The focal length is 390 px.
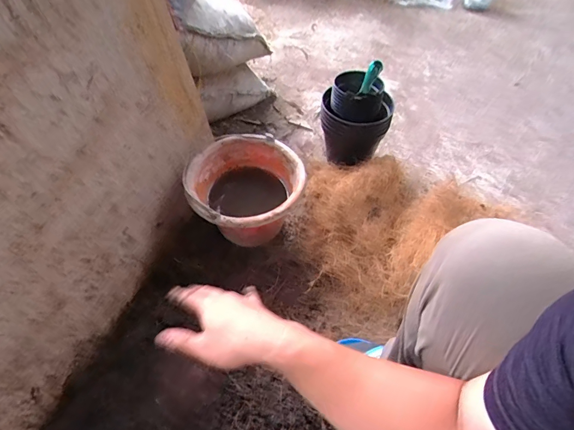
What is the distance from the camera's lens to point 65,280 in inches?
25.25

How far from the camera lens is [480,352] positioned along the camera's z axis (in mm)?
346

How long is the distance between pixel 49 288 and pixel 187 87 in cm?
47.7

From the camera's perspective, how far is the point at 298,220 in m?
0.91

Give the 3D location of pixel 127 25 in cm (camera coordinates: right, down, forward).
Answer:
(-27.2, -32.3, 66.1)

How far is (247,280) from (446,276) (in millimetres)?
533

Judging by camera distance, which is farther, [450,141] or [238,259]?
[450,141]

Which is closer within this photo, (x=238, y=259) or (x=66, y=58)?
(x=66, y=58)

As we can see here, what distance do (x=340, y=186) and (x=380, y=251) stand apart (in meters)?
0.17

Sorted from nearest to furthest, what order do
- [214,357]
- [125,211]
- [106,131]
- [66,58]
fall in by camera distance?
[214,357], [66,58], [106,131], [125,211]

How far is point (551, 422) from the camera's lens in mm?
249

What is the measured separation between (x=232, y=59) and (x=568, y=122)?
93.6 centimetres

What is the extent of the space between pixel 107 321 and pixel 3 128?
15.42 inches

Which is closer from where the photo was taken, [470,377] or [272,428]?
[470,377]

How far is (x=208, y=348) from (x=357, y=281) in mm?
480

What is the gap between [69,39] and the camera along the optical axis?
1.876 feet

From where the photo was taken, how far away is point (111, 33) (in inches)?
25.01

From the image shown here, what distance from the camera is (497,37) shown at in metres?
1.37

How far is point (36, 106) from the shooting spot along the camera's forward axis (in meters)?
0.55

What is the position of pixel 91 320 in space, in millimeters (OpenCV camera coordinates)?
(-355, 192, 703)

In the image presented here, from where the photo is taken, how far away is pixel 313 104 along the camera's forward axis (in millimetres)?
1188

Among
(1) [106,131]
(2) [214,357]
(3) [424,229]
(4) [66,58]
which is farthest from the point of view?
(3) [424,229]

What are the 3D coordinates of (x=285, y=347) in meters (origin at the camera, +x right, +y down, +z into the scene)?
(-0.002, 0.117, 0.343)
